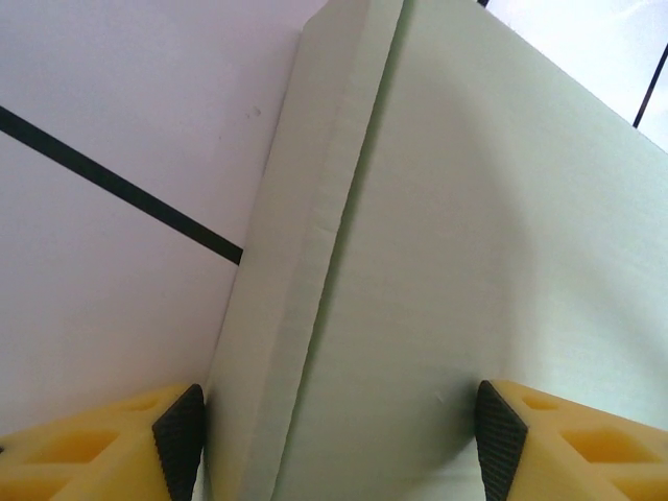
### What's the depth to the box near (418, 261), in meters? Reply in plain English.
The box near (418, 261) sits 0.084 m from the camera.

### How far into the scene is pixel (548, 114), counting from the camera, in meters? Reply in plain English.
The distance between the lens and pixel (548, 114) is 0.098 m.

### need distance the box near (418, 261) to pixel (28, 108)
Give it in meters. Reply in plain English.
As the crow flies, the box near (418, 261) to pixel (28, 108) is 0.081 m.

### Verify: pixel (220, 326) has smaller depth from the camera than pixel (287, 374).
No.

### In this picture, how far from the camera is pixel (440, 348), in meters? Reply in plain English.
The z-distance from the camera to pixel (440, 348) is 0.090 m.

